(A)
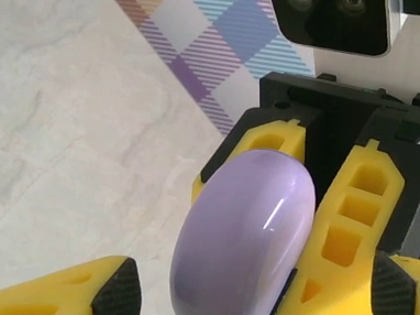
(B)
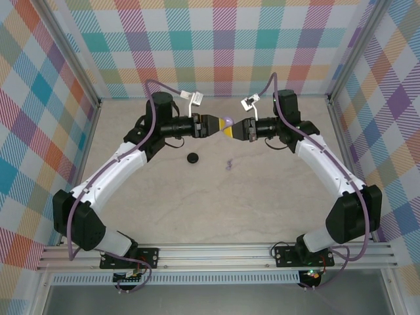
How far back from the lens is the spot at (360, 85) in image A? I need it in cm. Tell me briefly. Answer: Its depth is about 17 cm.
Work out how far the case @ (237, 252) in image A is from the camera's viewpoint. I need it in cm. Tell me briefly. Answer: That's 10 cm.
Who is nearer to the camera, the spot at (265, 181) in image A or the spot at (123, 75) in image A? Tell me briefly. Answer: The spot at (265, 181) in image A is nearer the lens.
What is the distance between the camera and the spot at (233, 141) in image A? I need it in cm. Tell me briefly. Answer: About 15 cm.
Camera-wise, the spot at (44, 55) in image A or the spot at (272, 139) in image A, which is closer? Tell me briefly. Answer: The closer one is the spot at (272, 139) in image A.
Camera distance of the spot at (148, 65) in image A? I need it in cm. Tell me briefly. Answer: Around 68 cm.
